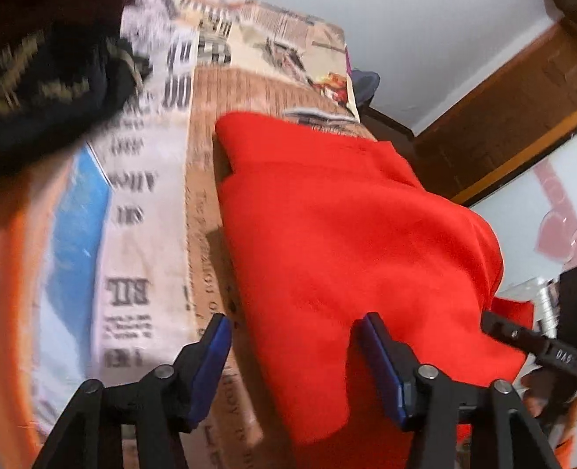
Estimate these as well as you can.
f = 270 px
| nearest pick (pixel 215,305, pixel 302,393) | pixel 302,393 |
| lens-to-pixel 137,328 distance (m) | 0.137 |
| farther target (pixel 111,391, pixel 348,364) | pixel 348,364 |
